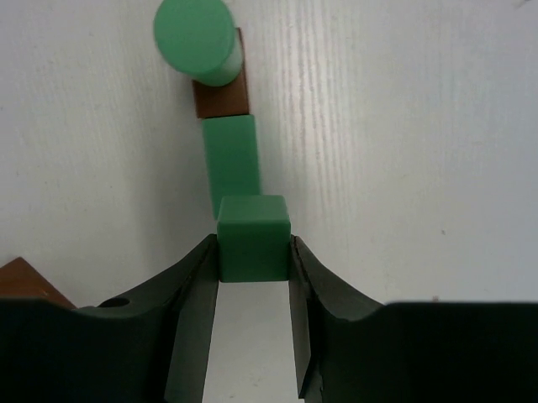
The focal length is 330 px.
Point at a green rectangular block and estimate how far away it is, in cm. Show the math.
Position in the image: (230, 134)
Edge pixels: (207, 169), (258, 164)
Size in the image = √((258 − 207)² + (169 − 164)²) = 51 px
Real size ≈ 2.9 cm
Distance from the camera = focal length × real size ÷ size in the image = 330 × 2.9 ÷ 51 = 18.8 cm
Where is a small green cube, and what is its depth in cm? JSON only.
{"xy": [255, 226], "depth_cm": 13.0}
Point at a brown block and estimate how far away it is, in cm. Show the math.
Position in the image: (229, 100)
Edge pixels: (194, 92), (246, 87)
Size in the image = √((246 − 194)² + (92 − 87)²) = 52 px
Real size ≈ 2.8 cm
Distance from the camera = focal length × real size ÷ size in the image = 330 × 2.8 ÷ 52 = 17.8 cm
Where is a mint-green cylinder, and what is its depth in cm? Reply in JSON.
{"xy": [197, 38], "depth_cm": 11.6}
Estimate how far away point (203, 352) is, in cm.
11.0
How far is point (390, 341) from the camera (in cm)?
3.8
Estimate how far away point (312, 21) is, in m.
0.20
